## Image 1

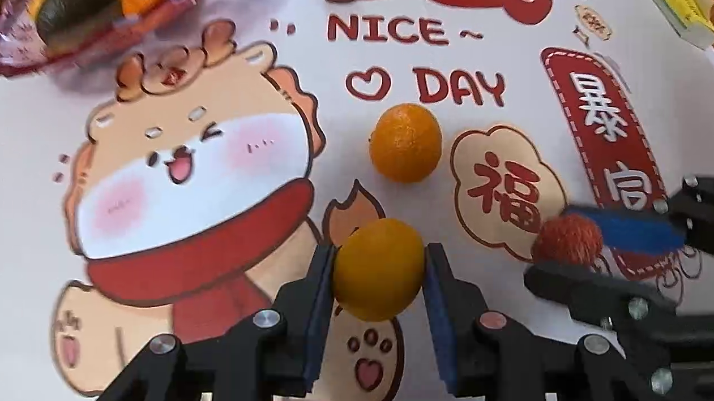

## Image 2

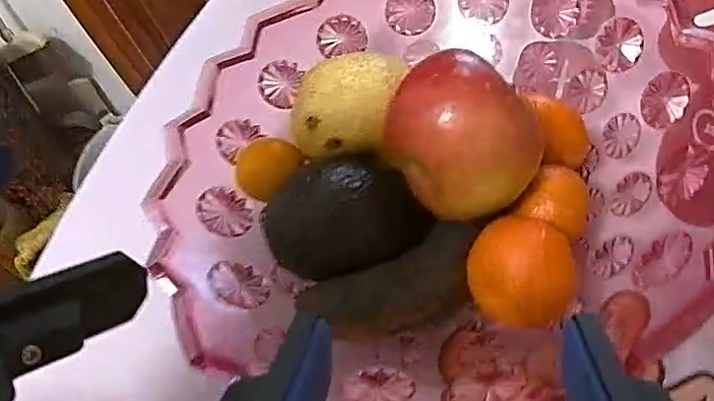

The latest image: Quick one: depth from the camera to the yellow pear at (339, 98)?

The yellow pear at (339, 98) has a depth from the camera of 26.9 cm.

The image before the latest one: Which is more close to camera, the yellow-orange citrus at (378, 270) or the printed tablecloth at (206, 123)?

When the yellow-orange citrus at (378, 270) and the printed tablecloth at (206, 123) are compared by distance to the camera, the closer is the yellow-orange citrus.

